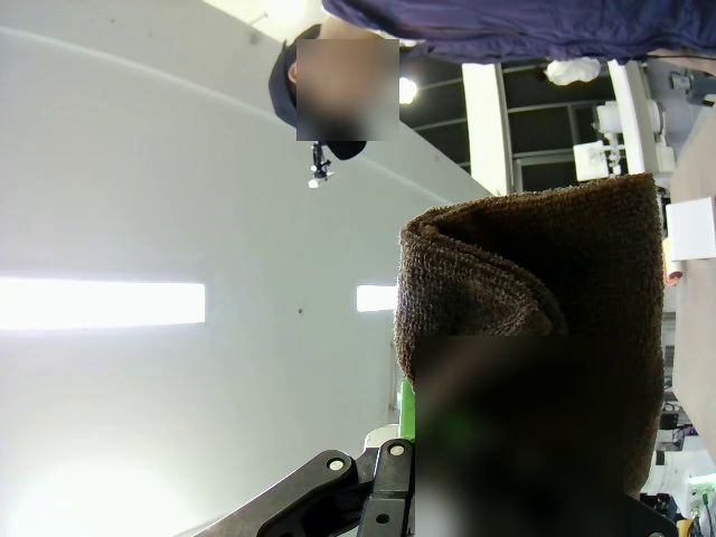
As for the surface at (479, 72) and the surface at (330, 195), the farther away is the surface at (479, 72).
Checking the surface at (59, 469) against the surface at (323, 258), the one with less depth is the surface at (59, 469).
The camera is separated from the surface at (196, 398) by 1.66 meters.
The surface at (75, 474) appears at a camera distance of 1.15 meters.
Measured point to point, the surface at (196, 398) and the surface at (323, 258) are 1.11 meters apart.
